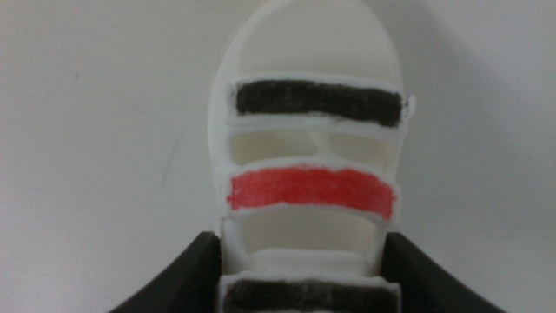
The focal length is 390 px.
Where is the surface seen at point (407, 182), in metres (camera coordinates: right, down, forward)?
(0.048, 0.008, 0.139)

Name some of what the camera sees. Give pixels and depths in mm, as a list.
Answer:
- shoe (309, 191): 86 mm

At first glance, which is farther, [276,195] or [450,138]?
[450,138]

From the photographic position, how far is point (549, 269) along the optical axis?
149 mm

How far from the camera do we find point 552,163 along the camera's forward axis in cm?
14.0

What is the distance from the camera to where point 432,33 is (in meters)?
0.128

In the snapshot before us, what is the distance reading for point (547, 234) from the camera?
14.6cm

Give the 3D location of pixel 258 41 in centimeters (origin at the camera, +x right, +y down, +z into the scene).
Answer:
(-0.3, -3.0, 10.0)

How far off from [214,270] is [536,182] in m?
0.118

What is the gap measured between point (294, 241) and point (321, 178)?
15 mm

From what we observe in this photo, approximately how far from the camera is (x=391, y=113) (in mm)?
91

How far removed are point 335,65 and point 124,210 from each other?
8.6cm

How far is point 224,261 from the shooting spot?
0.324 feet

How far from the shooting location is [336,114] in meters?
0.089

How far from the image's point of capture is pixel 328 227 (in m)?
0.089

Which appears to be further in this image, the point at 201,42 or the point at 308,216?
the point at 201,42

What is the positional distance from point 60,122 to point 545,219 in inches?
6.80

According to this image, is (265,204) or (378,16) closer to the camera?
(265,204)
